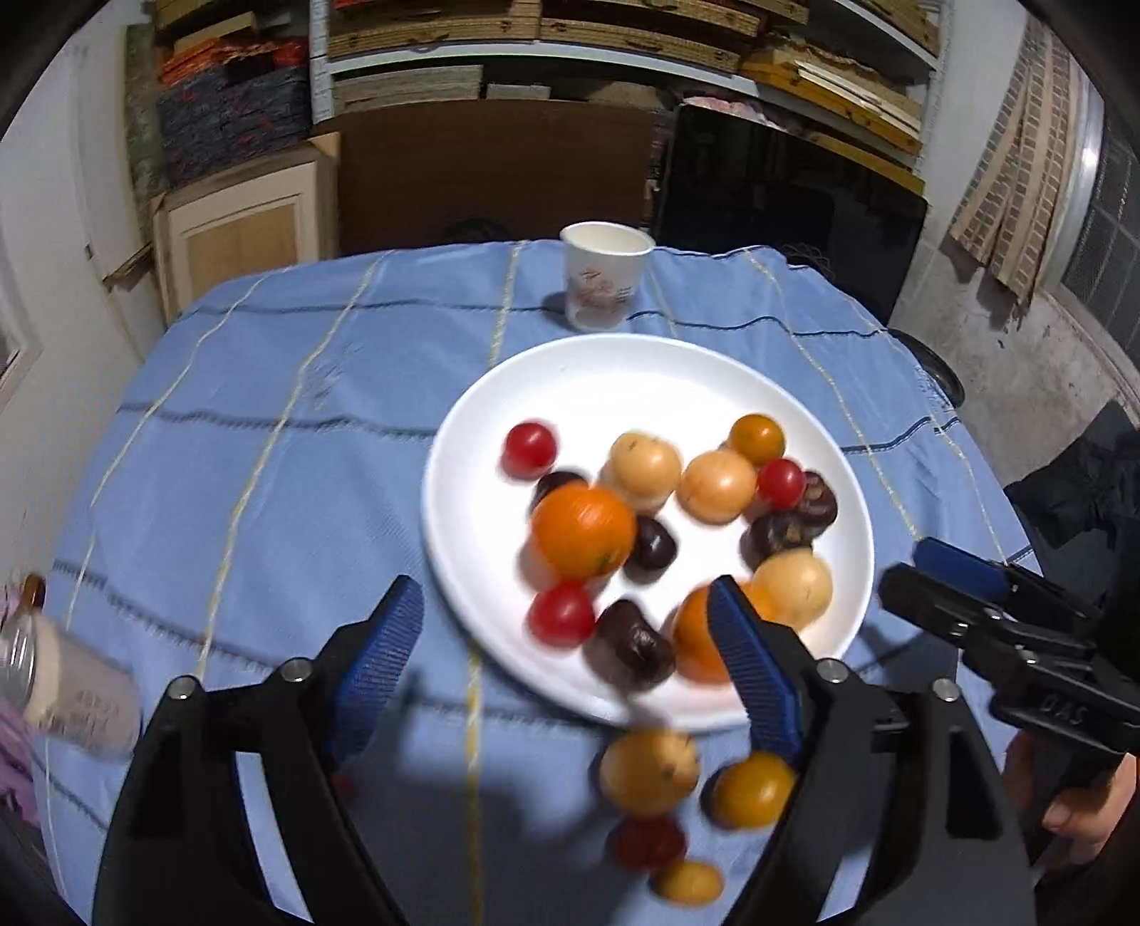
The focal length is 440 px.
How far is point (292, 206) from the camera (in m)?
0.83
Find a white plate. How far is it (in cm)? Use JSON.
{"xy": [596, 387], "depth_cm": 30.0}
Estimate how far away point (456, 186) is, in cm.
94.2
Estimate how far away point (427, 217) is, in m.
0.98
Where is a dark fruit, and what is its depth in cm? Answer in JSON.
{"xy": [627, 654], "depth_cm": 15.9}
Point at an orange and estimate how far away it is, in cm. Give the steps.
Position in the image: (583, 528)
Endpoints: (551, 491), (616, 569)
Size in pixels = sqrt((616 - 551)^2 + (569 - 491)^2) = 102 px
Real size ≈ 4.3 cm
Distance from the camera = focal length * real size / size in pixels = 440 * 4.3 / 102 = 18.5 cm
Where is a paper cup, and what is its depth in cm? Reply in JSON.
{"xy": [607, 255], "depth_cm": 29.5}
